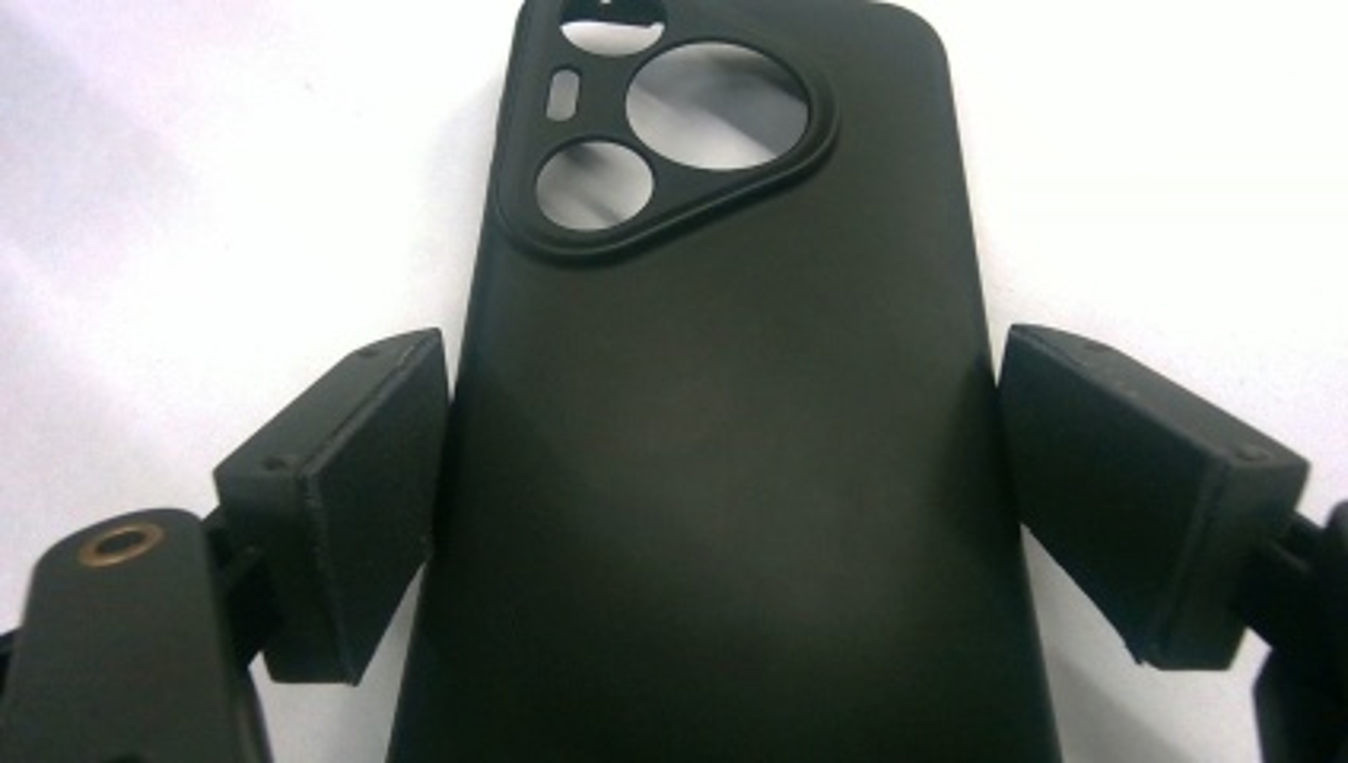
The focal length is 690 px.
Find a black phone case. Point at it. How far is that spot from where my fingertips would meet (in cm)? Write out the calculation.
Where the fingertips would meet: at (727, 434), depth ≈ 11.2 cm
Black phone case: at (726, 589), depth ≈ 7.4 cm
Ahead = object depth − fingertip depth = 7.4 − 11.2 = -3.8 cm
Right of the fingertips ≈ -0.3 cm
Down from the fingertips ≈ 1.4 cm
Total distance = √(ahead² + right² + down²) = √((-3.8)² + (-0.3)² + 1.4²) = 4.1 cm
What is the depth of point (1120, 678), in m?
0.084
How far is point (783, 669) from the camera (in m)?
0.071
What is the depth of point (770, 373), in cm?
8.4
